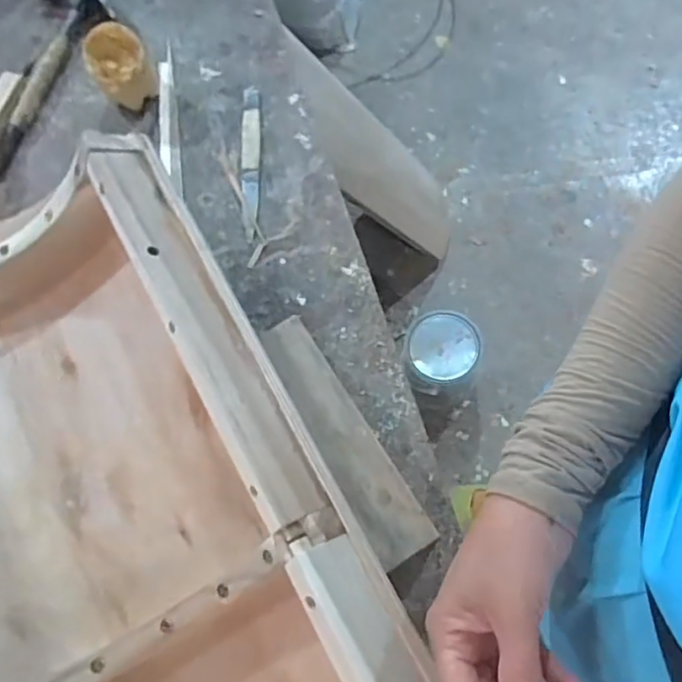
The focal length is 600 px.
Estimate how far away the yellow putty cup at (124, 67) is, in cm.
58.4
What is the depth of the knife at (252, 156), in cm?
59.1
